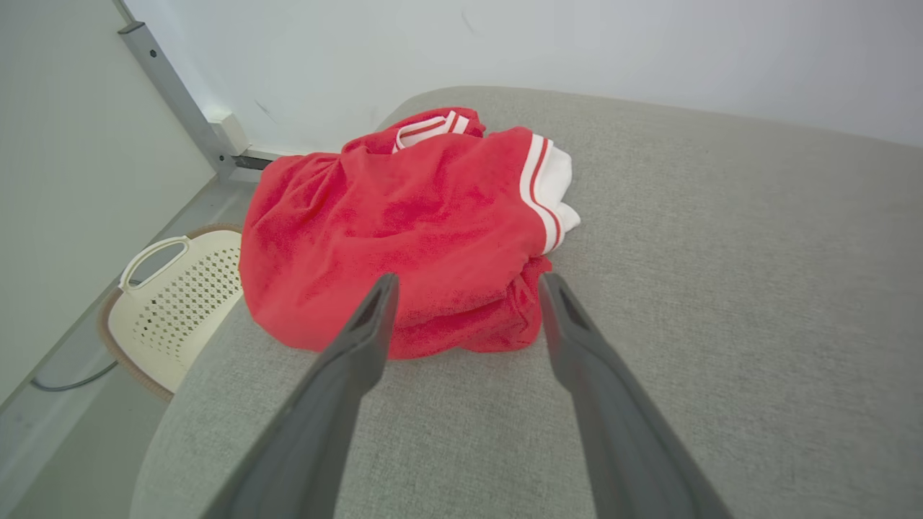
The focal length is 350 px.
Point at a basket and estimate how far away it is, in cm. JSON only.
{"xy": [161, 316], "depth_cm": 56.8}
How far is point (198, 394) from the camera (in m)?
0.20
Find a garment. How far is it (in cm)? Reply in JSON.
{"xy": [430, 206], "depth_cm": 20.9}
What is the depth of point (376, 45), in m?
0.55
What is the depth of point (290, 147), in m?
0.76
